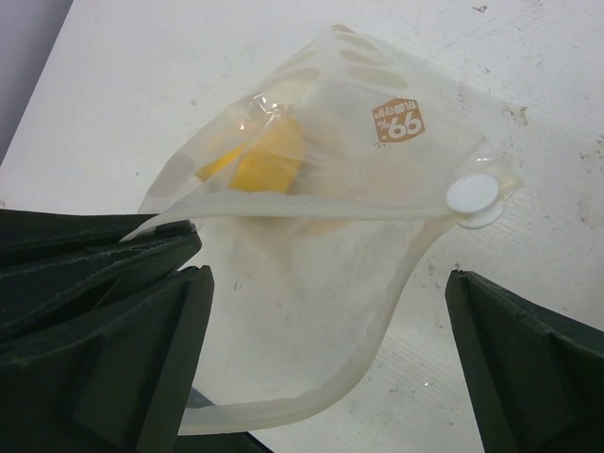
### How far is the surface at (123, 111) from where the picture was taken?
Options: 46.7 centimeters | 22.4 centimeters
46.7 centimeters

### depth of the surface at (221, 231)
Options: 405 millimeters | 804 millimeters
405 millimeters

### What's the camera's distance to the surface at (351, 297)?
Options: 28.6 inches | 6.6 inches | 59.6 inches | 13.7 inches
13.7 inches

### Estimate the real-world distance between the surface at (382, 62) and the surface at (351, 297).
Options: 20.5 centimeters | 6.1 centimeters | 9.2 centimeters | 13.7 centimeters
20.5 centimeters

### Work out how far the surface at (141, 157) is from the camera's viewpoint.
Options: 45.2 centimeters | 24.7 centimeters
45.2 centimeters

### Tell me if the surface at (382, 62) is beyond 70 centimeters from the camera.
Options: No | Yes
No

